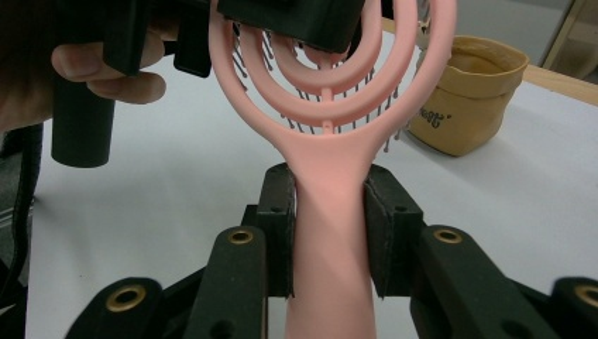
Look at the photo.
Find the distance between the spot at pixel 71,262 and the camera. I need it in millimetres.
215 mm

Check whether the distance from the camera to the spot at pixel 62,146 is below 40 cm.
yes

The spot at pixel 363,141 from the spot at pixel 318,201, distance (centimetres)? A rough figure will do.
2 cm

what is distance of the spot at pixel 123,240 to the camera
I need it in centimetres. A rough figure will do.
23 cm

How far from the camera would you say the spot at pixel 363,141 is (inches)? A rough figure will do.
3 in

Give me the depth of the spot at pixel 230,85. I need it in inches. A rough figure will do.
3 in

